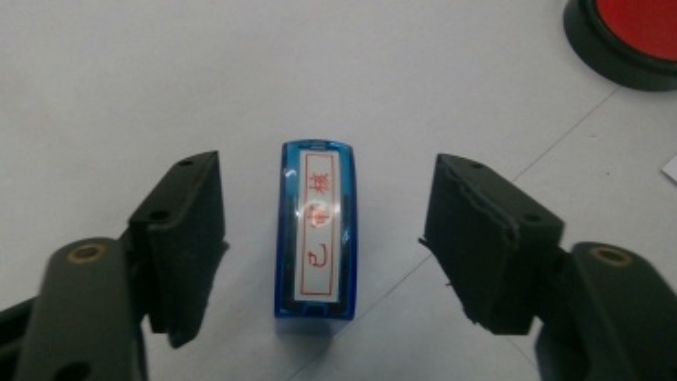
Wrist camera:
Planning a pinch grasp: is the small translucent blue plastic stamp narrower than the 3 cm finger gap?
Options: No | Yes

Yes

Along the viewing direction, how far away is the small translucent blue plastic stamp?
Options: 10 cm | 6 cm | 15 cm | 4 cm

10 cm

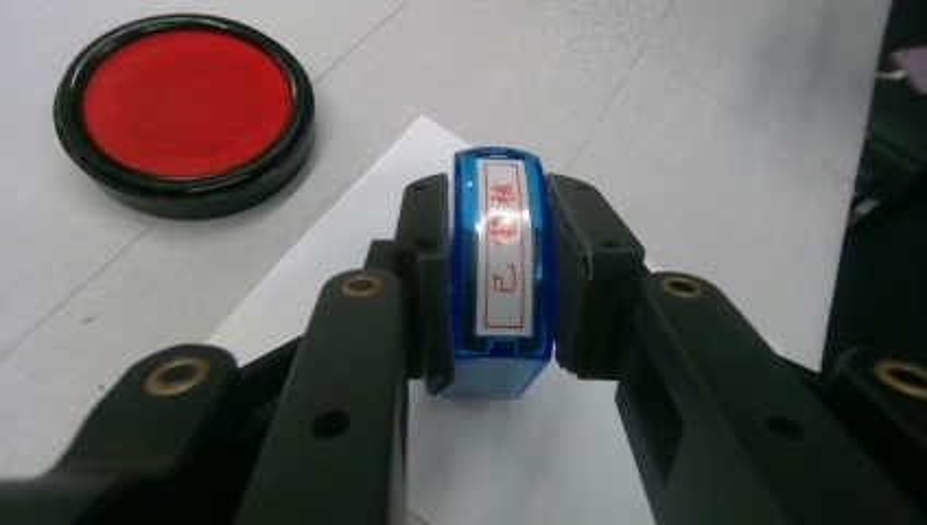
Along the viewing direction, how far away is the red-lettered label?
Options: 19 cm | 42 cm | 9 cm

9 cm

